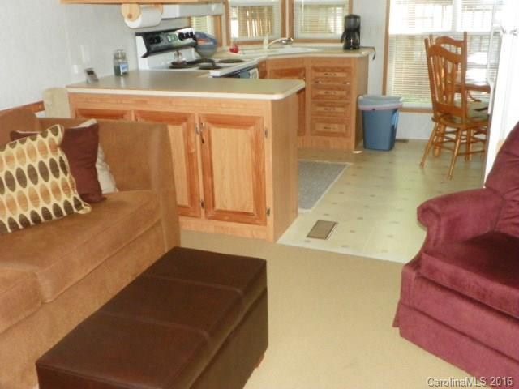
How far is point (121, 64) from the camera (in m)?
4.30
